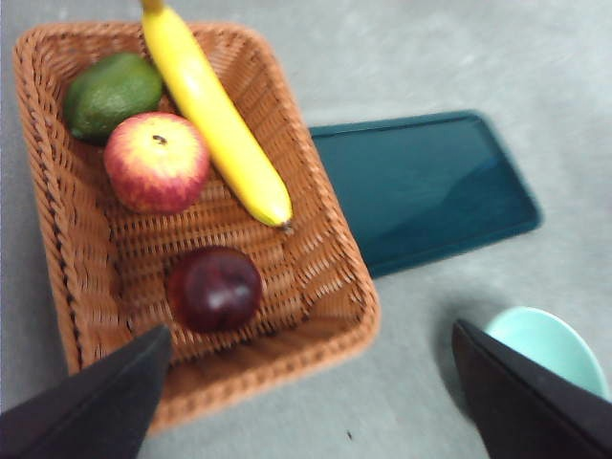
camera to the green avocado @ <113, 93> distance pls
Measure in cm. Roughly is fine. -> 31 centimetres
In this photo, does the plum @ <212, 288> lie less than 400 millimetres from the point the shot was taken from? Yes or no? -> Yes
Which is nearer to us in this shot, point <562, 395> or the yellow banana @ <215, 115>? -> Point <562, 395>
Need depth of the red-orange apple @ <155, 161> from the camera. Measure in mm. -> 286 millimetres
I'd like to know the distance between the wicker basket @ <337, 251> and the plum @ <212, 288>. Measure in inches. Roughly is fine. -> 4 inches
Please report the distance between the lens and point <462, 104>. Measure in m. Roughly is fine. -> 0.54 metres
